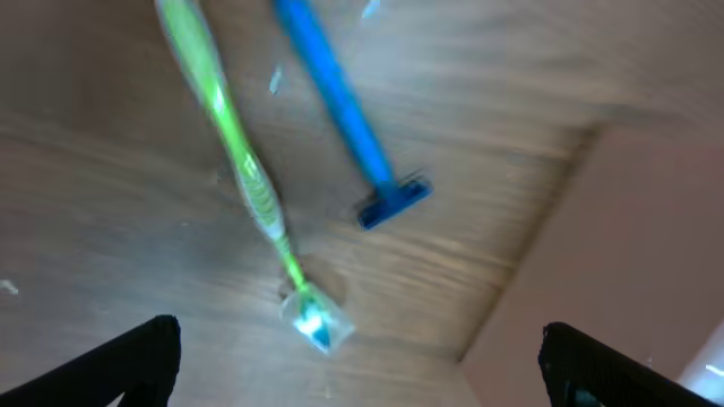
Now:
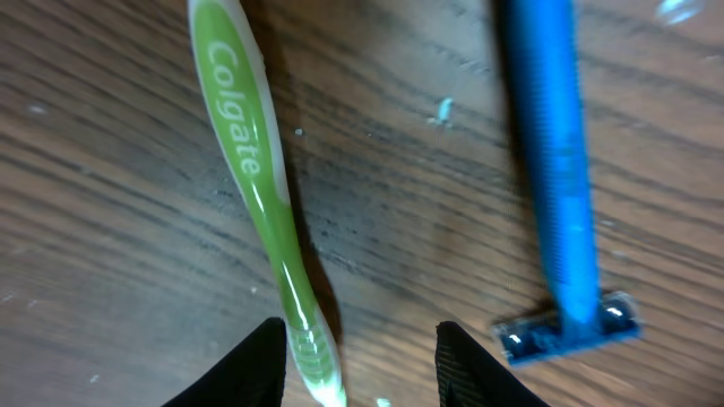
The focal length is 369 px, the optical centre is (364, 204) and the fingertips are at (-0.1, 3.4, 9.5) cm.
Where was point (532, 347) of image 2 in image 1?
[372, 218]
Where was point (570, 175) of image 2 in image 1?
[340, 97]
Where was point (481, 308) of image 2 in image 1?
[341, 201]
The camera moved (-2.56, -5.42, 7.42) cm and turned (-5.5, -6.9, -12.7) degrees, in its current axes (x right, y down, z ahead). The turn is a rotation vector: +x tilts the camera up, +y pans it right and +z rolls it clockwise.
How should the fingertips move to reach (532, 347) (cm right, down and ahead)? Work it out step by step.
Match in image 1: (372, 218)
Lens distortion: small
Corrected for the turn = (372, 218) rotated by (5.5, 6.9, 12.7) degrees = (417, 189)
Shift in y = 189 - 347 = -158 px
Pixels from centre = 189 - 204 = -15 px
Depth = (focal length · move down - pixels from centre · move ahead) / shift = (369 · (-5.42) - (-15) · 7.42) / (-158) = (-1999.98 - (-111.3)) / (-158) = -1888.68 / (-158) = 12.0 cm
Right of the camera = (x - centre x) · depth / focal length = (532 - 364) · 12.0 / 369 = 5.5 cm
Down from the camera = (y - centre y) · depth / focal length = (347 - 204) · 12.0 / 369 = 4.7 cm
Offset = (right, down, depth) - fingertips = (5.5, 4.7, 12.0) - (-0.1, 3.4, 9.5) = (5.6, 1.3, 2.5) cm
Would closing now pinch that exact spot? no
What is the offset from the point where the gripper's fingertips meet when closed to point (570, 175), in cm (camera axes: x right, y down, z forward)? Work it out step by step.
Match in image 1: (340, 97)
Lens distortion: small
Corrected for the turn = (340, 97) rotated by (5.5, 6.9, 12.7) degrees = (413, 59)
Shift in x = 413 - 570 = -157 px
Pixels from centre = 413 - 364 = 49 px
Depth = (focal length · move right - pixels from centre · move ahead) / shift = (369 · (-2.56) - 49 · 7.42) / (-157) = (-944.64 - 363.58) / (-157) = -1308.22 / (-157) = 8.3 cm
Right of the camera = (x - centre x) · depth / focal length = (570 - 364) · 8.3 / 369 = 4.6 cm
Down from the camera = (y - centre y) · depth / focal length = (175 - 204) · 8.3 / 369 = -0.7 cm
Offset = (right, down, depth) - fingertips = (4.6, -0.7, 8.3) - (-0.1, 3.4, 9.5) = (4.7, -4.1, -1.2) cm
Would closing now pinch that exact spot? no
